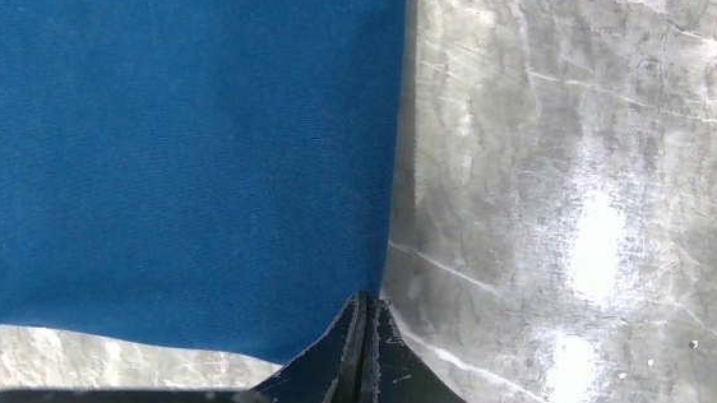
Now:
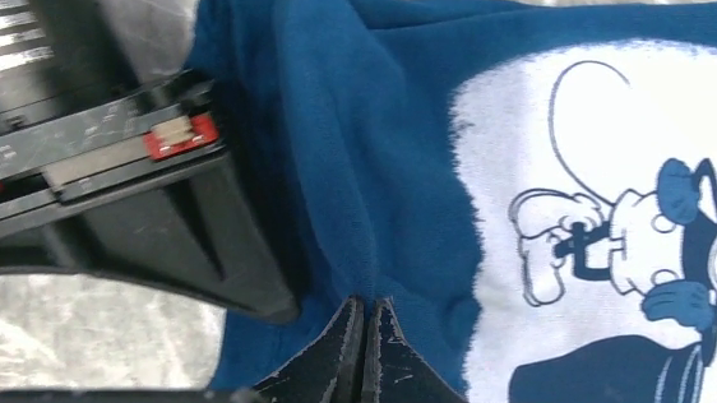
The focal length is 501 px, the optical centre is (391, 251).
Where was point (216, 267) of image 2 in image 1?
moved
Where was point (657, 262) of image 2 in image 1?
out of view
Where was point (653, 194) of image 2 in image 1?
out of view
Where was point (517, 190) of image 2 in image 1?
out of view
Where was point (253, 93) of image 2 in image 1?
out of view
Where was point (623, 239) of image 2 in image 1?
out of view
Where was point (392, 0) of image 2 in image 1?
out of view
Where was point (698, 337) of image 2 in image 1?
out of view
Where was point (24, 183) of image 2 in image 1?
moved
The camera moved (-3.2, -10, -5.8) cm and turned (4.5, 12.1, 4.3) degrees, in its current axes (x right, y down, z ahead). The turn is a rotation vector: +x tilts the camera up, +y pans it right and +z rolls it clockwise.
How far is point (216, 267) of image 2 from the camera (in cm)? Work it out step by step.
Same point in image 1: it moved, so can't triangulate
Estimated depth ≈ 17.7 cm
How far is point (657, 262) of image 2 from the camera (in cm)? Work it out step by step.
Same point in image 1: out of view, so can't triangulate
Estimated depth ≈ 19.9 cm
